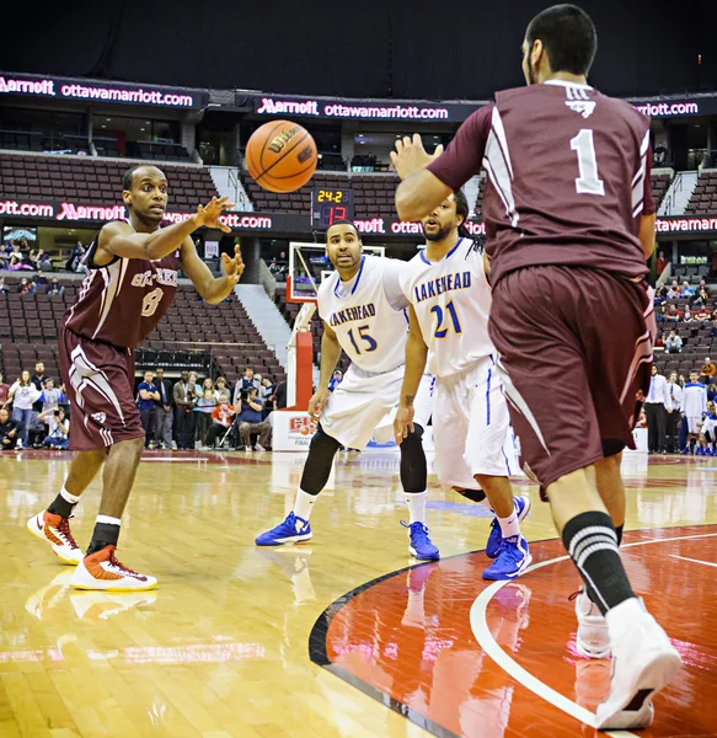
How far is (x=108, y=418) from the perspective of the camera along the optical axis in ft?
15.2

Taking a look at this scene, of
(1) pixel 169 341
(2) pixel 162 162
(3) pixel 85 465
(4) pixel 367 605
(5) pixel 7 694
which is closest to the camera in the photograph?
(5) pixel 7 694

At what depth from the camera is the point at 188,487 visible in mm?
9695

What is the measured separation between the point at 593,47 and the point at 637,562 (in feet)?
10.4

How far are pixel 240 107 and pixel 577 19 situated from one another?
33.5 m

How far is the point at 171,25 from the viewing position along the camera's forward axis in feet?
119

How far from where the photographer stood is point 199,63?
36.6m

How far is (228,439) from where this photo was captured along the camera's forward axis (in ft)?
63.0

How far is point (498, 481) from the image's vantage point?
4750mm

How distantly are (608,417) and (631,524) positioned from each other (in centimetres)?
457

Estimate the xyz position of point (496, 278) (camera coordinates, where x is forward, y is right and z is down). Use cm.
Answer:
(275, 40, -26)

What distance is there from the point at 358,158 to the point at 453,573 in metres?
34.6

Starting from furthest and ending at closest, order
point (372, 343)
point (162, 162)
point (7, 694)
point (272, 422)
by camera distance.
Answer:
point (162, 162) → point (272, 422) → point (372, 343) → point (7, 694)

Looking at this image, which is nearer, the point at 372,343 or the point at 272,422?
the point at 372,343

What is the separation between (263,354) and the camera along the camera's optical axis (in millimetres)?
25219

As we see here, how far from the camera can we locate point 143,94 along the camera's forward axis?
34062 millimetres

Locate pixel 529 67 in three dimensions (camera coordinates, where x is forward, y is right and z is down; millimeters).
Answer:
(2893, 527, -931)

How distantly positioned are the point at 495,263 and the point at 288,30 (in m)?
37.0

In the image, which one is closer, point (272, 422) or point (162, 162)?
point (272, 422)

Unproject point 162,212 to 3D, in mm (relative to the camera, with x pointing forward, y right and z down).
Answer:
(4992, -1040, -834)

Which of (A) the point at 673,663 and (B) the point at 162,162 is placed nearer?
(A) the point at 673,663

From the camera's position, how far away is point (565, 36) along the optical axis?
9.11ft

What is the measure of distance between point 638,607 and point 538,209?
1.12m
